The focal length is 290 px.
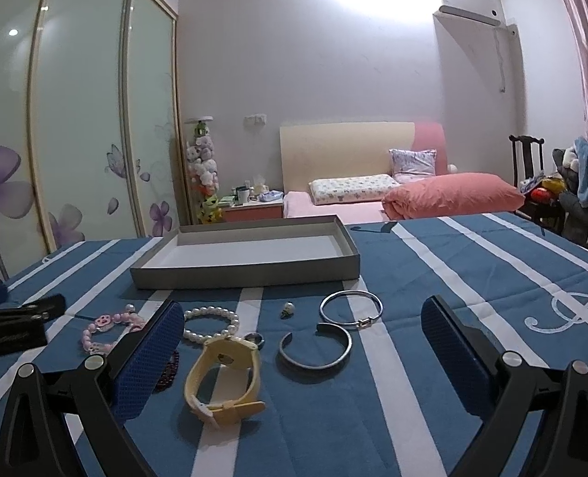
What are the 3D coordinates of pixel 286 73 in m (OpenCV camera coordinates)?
(-0.075, -1.372, 2.102)

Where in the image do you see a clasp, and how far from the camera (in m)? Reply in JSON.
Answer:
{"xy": [351, 309], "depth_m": 0.304}

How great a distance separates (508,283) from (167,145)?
230.1cm

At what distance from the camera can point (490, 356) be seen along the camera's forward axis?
64mm

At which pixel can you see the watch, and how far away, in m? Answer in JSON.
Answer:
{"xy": [226, 374], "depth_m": 0.224}

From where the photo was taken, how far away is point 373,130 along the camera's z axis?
2.196 meters

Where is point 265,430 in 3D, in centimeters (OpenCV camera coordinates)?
(-2.1, 13.5, 16.7)

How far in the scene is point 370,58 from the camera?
2051 mm

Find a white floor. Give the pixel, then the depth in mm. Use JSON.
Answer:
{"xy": [248, 251], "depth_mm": 490}

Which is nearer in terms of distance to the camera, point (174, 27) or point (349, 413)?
point (349, 413)

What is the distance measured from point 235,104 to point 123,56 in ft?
3.560

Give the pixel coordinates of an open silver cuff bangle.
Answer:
(316, 347)

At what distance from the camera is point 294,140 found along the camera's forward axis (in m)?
2.233

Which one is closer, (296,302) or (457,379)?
(457,379)

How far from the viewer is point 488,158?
230.4cm

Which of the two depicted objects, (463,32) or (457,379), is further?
(463,32)

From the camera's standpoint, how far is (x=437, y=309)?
0.092 m

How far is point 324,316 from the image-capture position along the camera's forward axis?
0.291m

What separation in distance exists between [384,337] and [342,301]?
3.11 inches

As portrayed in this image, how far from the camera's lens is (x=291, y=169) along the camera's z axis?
2.293 m

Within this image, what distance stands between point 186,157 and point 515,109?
11.039 ft
